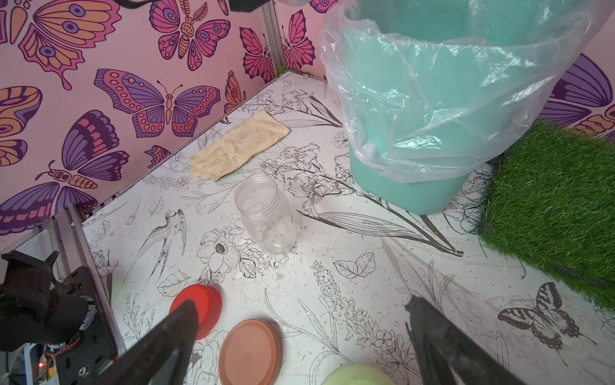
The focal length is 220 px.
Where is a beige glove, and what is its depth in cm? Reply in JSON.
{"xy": [259, 132], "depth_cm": 57.1}
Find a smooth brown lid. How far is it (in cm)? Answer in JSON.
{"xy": [250, 352], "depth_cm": 28.7}
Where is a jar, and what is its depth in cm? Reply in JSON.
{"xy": [261, 202], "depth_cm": 29.5}
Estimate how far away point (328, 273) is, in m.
0.34
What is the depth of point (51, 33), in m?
0.41
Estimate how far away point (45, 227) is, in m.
0.51
